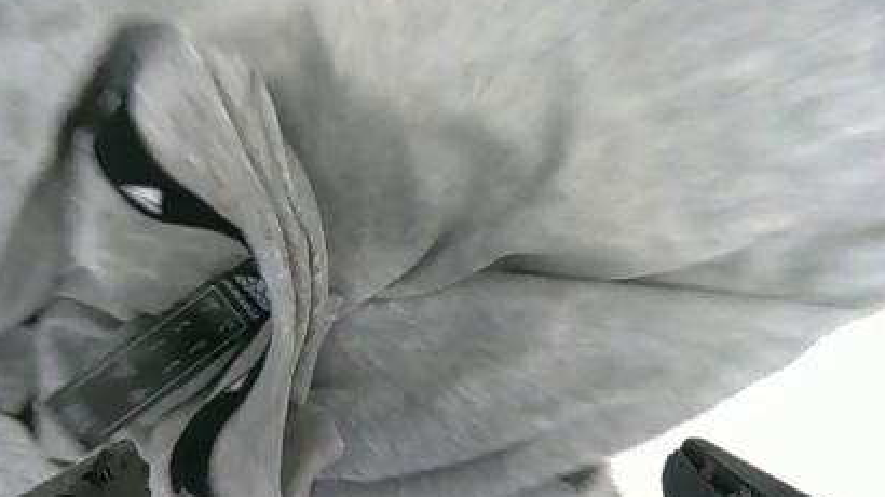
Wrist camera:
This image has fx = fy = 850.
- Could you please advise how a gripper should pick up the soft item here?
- Pinch a raised fold gently and lift slowly.
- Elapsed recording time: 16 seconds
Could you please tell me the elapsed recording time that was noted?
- 16 seconds
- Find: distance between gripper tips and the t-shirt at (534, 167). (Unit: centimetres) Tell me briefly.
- It measures 9.2 cm.
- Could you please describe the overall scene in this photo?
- A rumpled piece of grey fabric, which looks like a garment, fills most of the view. A dark label and black tape show near a folded band on the left, and a bright white area is visible at the lower right. Dark gripper tips appear at the bottom corners.
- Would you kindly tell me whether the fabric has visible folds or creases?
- Yes, it does.
